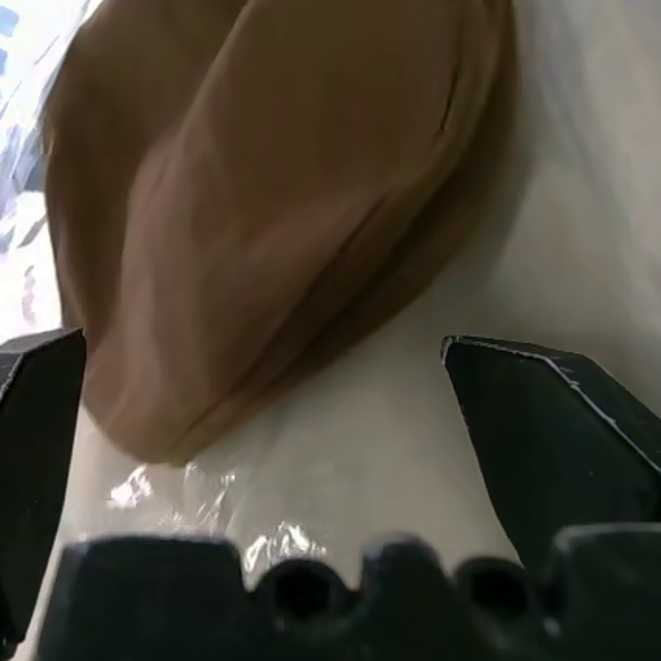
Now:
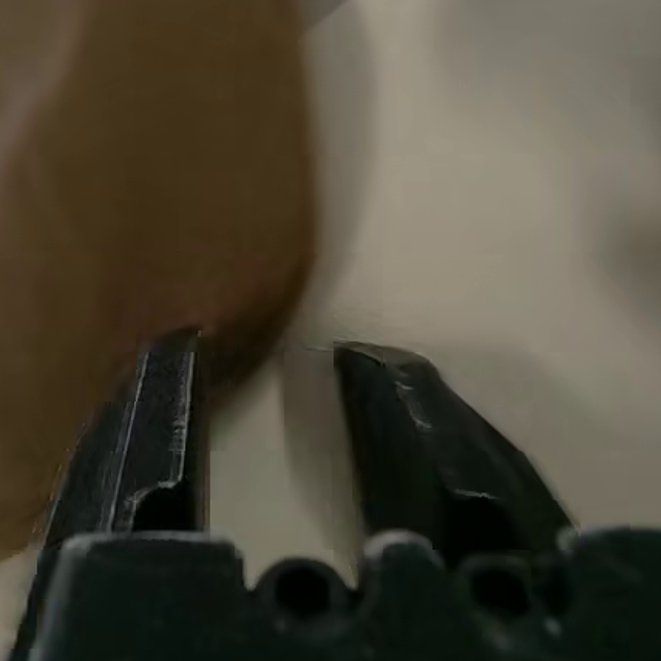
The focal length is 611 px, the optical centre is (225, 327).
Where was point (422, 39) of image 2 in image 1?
out of view
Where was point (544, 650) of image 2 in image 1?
on the gripper
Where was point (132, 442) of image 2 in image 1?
on the gripper
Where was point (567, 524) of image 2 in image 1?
on the gripper
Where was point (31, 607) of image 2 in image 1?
on the gripper
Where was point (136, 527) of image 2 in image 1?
on the gripper
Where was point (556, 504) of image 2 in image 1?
on the gripper
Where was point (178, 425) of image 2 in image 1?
on the gripper
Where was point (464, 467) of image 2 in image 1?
on the gripper
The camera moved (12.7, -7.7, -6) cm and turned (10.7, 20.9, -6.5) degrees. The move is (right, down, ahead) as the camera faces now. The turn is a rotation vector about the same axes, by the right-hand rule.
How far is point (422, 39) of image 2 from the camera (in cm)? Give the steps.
Match in image 1: out of view, so can't triangulate
Estimated depth: about 12.4 cm
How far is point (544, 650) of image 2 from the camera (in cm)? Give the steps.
Match in image 1: it moves with the camera, so can't triangulate
Estimated depth: about 5.0 cm
